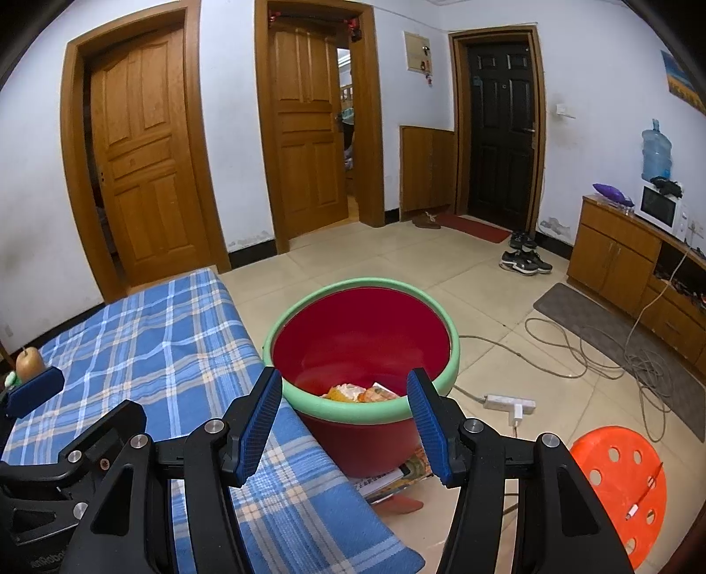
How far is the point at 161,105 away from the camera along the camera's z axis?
1126mm

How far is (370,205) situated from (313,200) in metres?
0.489

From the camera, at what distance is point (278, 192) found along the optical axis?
170.9 centimetres

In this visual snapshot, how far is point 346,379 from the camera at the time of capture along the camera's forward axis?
1.658 ft

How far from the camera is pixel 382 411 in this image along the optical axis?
0.225 meters

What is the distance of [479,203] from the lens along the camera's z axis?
2.435 m

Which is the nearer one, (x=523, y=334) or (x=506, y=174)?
(x=523, y=334)

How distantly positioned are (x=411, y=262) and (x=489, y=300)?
57.7cm

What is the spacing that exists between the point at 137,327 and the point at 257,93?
5.445ft

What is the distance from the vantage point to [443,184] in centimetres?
240.5

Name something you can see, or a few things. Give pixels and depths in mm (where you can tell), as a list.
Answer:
- white power strip [508, 404]: 714 mm
- orange stool [622, 486]
- wooden cabinet [627, 261]

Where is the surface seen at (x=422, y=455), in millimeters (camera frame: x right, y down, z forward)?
(132, 269, 412)

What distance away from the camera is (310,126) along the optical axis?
185.6 cm

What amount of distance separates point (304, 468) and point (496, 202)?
9.118 feet

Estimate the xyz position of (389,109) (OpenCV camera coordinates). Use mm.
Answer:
(346, -1554, 1787)

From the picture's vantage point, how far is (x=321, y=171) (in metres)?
2.122

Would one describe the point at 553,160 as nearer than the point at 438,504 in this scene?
No

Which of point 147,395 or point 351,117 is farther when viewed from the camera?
point 351,117
